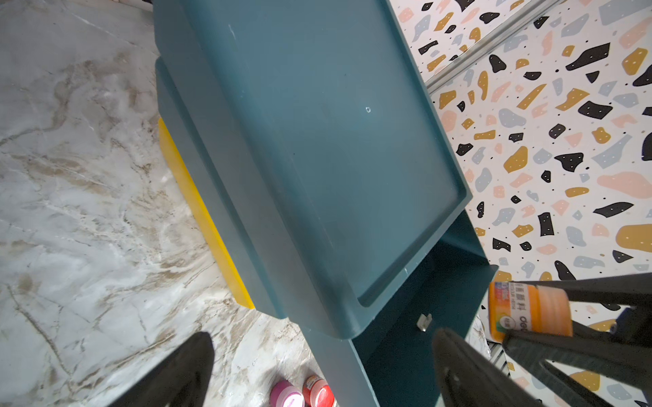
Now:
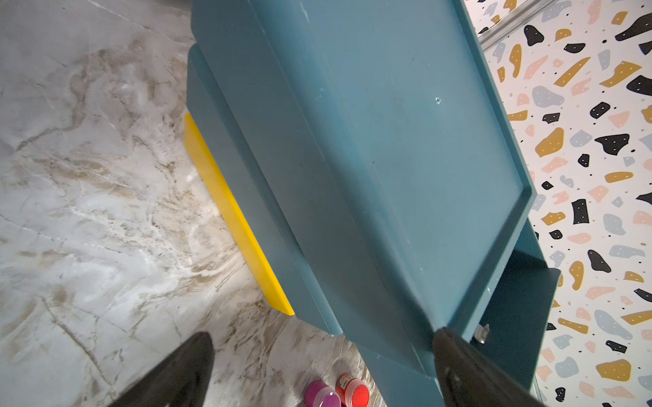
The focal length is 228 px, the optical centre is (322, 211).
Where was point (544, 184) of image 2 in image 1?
[513, 198]
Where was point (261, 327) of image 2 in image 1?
[229, 325]
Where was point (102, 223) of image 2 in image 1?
[74, 217]
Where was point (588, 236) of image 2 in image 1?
[554, 247]
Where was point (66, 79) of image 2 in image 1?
[51, 85]
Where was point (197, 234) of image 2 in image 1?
[169, 232]
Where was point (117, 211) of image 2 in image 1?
[90, 207]
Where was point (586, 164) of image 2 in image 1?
[548, 180]
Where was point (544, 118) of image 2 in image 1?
[510, 137]
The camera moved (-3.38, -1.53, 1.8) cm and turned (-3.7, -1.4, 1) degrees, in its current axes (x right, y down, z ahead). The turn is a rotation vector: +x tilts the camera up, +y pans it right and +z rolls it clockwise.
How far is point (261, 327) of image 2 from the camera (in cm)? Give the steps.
Match in image 1: (229, 325)
Lens distortion: small, but non-square pixels can throw off triangulation
Depth: about 26.9 cm
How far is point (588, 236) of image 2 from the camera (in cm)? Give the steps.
Match in image 1: (554, 247)
Lens distortion: small
Corrected for the turn = (554, 247) rotated by (3.7, 1.4, -1) degrees = (564, 229)
Disparity in x = 564 - 588 = -24 px
Pixels from centre = 564 - 322 = 242 px
Depth = (focal length * move right - pixels from centre * move ahead) / disparity = (228 * (-3.38) - 242 * 1.8) / (-24) = (-770.64 - 435.6) / (-24) = -1206.24 / (-24) = 50.3 cm
